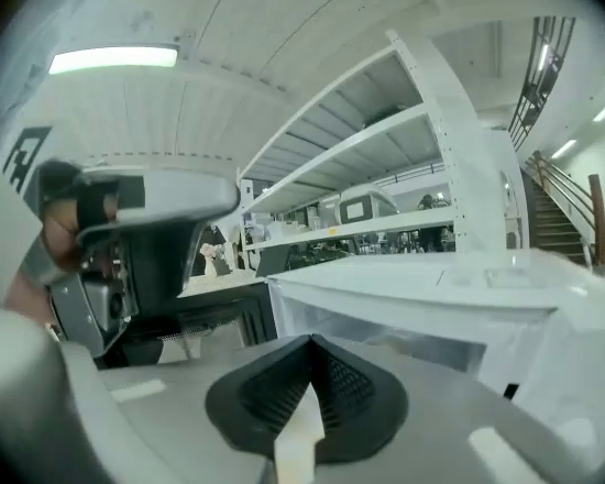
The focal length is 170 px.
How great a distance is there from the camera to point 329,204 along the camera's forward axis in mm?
1192

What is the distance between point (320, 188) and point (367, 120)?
0.666 metres

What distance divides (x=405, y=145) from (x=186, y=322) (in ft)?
3.663

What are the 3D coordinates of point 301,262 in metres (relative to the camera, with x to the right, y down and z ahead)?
(-0.006, 0.177, 1.433)

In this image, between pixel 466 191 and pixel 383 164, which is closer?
pixel 466 191

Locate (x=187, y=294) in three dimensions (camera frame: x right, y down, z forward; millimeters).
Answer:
(-175, 76, 220)

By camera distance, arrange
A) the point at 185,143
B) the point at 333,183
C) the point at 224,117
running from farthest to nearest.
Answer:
the point at 185,143 > the point at 224,117 > the point at 333,183

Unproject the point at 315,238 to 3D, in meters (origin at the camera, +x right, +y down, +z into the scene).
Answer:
(0.073, -0.023, 0.958)

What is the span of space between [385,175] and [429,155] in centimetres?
35.5

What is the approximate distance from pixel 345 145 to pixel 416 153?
483 millimetres

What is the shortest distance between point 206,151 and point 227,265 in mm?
2394

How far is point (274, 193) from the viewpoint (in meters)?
1.319

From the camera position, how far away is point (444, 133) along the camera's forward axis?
0.403 metres

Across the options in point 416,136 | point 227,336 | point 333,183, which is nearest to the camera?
point 227,336

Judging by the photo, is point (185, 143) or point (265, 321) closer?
point (265, 321)

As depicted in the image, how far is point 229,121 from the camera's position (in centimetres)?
206.2

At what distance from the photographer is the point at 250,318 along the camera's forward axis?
26.3 cm

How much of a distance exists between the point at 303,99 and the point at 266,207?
1.380m

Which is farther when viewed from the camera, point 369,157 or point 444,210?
point 369,157

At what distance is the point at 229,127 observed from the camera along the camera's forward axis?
2.188 m

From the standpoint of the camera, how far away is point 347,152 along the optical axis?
0.771 m

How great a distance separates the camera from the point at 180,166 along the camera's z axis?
2.583 m

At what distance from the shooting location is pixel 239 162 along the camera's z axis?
3.257 meters
